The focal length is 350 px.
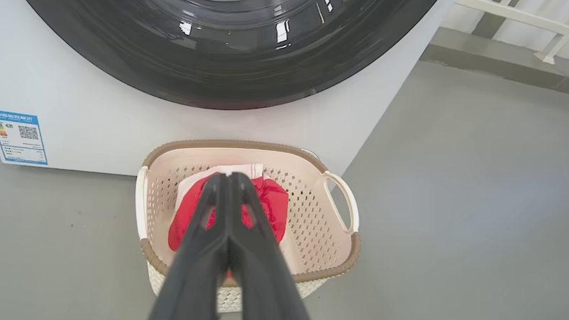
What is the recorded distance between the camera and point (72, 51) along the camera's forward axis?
37.2cm

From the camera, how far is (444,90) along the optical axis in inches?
51.85

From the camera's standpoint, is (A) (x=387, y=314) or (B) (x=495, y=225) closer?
(A) (x=387, y=314)

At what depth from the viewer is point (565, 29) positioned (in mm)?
1448

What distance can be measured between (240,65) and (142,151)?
218 mm

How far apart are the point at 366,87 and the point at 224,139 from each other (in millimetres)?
219

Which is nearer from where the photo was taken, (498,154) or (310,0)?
(310,0)

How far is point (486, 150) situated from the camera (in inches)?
43.95

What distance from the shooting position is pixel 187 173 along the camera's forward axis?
0.513 m

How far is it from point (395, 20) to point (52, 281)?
21.12 inches

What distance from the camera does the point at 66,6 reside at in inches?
12.62

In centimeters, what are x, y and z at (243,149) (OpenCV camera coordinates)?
(-6.5, -1.6, 53.1)

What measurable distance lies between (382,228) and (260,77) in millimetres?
428

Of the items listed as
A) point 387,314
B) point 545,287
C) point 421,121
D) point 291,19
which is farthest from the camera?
point 421,121

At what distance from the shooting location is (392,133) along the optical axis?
0.985m

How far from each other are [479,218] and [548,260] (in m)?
0.168

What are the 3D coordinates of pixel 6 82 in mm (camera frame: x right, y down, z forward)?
(-354, -99, 380)

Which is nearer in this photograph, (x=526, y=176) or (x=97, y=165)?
(x=97, y=165)

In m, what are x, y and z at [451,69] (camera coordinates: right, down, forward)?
(0.660, -0.365, 1.469)

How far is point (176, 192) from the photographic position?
20.53 inches

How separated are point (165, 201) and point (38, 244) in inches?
7.27

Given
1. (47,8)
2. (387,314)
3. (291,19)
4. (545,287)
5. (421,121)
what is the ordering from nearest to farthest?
(47,8)
(291,19)
(387,314)
(545,287)
(421,121)

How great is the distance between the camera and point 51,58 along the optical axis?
0.372m
